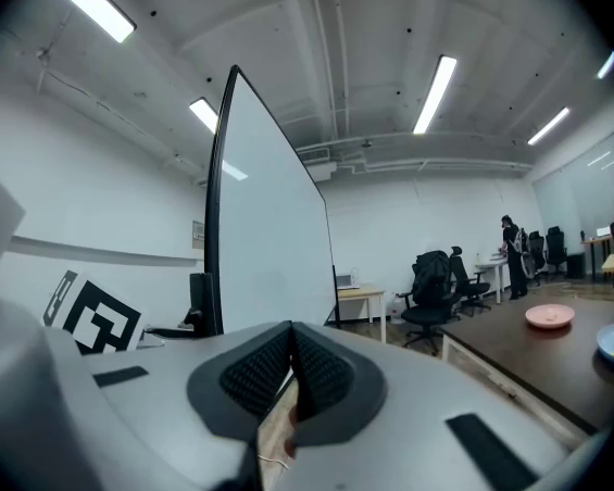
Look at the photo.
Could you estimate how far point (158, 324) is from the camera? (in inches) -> 71.0 inches.
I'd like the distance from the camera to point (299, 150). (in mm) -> 2260 millimeters.
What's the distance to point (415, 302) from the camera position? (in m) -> 1.978 meters.
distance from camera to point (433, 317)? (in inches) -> 58.4 inches.
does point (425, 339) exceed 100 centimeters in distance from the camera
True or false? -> True.
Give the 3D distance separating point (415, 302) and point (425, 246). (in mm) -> 1290 millimeters.
